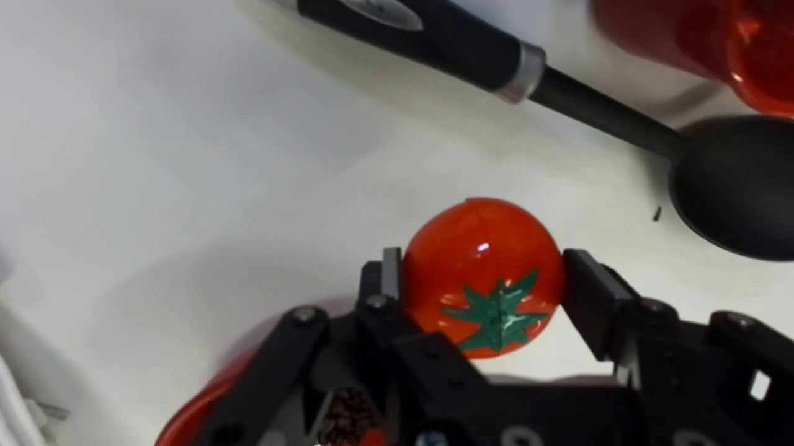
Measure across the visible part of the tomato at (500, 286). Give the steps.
Physical span ≈ 5.4 cm
Edge pixels: (416, 234), (550, 317)
Span in the image = √((550 − 416)² + (317 − 234)²) = 158 px
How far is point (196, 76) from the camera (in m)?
0.187
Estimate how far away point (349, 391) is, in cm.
28.6
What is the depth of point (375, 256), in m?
0.249
